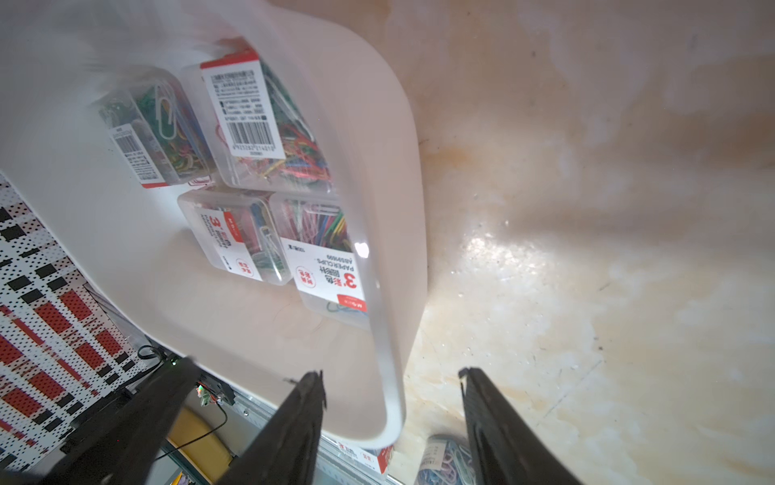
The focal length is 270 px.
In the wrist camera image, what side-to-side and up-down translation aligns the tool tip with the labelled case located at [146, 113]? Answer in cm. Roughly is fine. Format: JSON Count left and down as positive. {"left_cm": 12, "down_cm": -8}
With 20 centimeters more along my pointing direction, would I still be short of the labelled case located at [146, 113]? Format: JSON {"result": false}
